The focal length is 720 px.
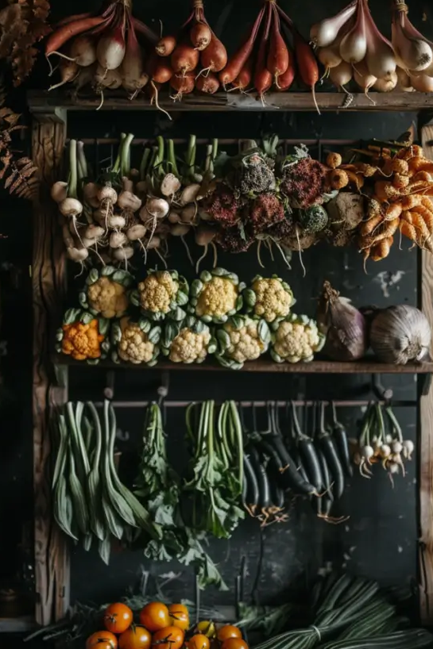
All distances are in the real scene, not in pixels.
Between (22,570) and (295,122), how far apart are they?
7.69 ft

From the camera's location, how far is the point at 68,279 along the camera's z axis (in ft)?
10.6

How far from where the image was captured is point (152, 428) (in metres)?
2.95

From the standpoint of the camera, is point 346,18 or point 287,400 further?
point 287,400

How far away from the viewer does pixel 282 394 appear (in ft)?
10.7

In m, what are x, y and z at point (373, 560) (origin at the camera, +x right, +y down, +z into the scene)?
(0.71, 1.08, 3.28)

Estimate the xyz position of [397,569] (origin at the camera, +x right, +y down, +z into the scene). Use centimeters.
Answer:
(83, 112, 328)

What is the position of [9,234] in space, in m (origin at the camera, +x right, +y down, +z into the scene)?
(-0.92, -0.40, 3.25)

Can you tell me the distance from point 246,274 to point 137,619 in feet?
5.03

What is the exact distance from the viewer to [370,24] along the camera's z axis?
273cm

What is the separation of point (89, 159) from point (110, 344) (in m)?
0.85

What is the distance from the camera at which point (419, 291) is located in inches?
116

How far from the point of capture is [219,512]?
2884 millimetres

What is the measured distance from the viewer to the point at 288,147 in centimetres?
316

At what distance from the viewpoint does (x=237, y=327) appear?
2.81 metres

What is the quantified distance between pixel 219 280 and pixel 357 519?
51.6 inches

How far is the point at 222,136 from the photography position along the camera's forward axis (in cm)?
318

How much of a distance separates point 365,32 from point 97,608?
103 inches

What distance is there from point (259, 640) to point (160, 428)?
3.18 ft

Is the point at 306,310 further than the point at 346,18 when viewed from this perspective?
Yes
